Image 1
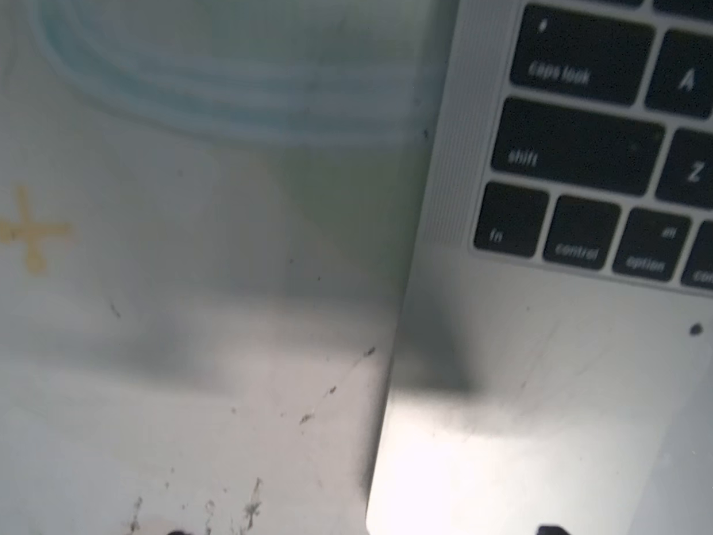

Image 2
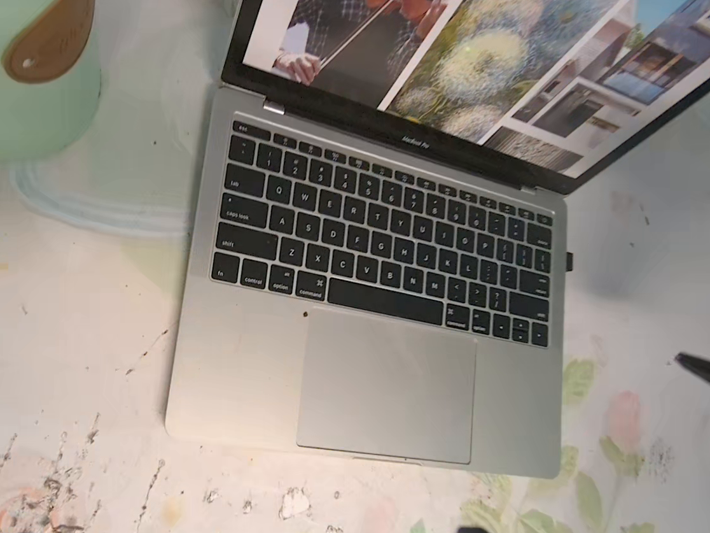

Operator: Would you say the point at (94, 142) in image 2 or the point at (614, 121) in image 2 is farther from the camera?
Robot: For the point at (94, 142) in image 2 versus the point at (614, 121) in image 2, the deeper object is the point at (614, 121) in image 2.
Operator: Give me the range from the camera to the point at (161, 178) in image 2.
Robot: The distance between the lens and the point at (161, 178) in image 2 is 25.3 cm.
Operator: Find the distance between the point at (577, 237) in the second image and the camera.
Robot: Seen from the camera, the point at (577, 237) in the second image lies at a depth of 42.8 cm.
